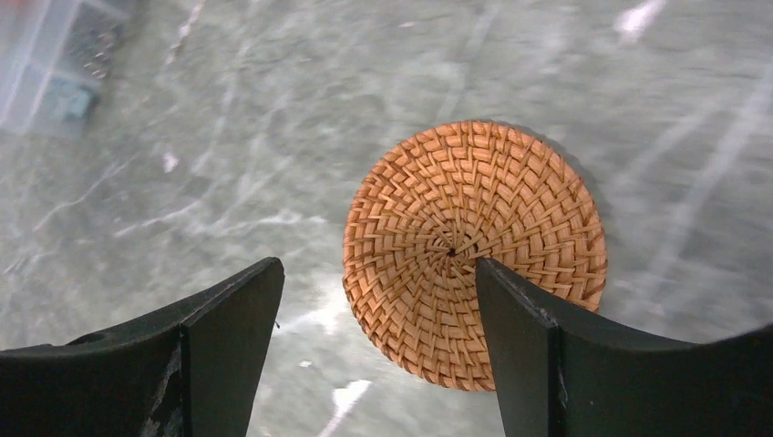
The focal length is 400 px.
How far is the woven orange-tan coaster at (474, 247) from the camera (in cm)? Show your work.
Actual size ≈ 10.7 cm
Edges: (362, 331), (572, 170)
Apparent size = √((572 - 362)² + (331 - 170)²) = 265 px
Depth = focal length · actual size / apparent size = 400 · 10.7 / 265 = 16.2 cm
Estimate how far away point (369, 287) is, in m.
0.172
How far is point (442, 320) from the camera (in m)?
0.160
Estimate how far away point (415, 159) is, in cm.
16.8
